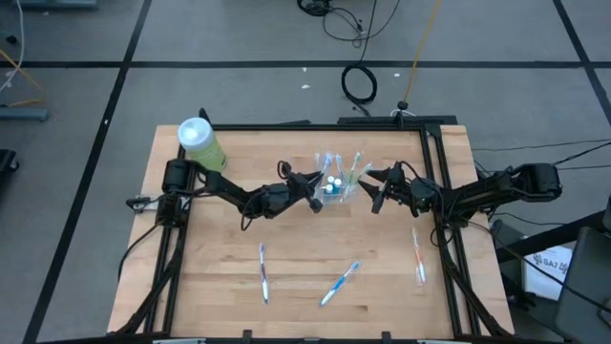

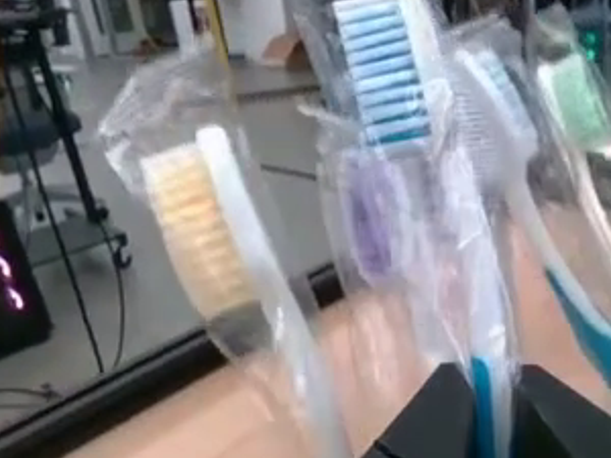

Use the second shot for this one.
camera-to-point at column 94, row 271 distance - 9 feet.
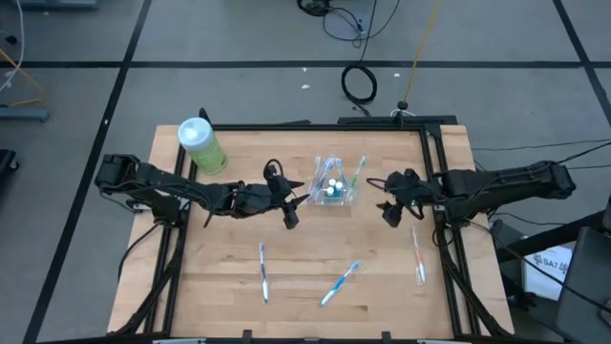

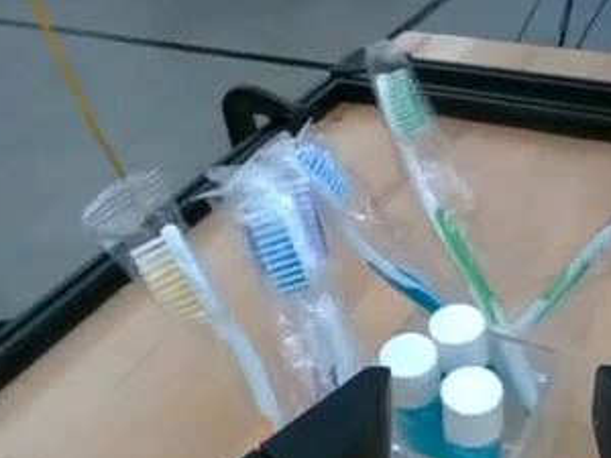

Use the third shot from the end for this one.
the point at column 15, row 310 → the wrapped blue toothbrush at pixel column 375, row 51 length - 8 feet.
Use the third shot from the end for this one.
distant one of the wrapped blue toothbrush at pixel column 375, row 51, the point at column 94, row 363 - The point at column 94, row 363.
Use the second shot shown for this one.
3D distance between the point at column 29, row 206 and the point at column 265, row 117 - 7 feet.
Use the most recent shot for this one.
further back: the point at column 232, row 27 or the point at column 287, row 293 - The point at column 232, row 27.
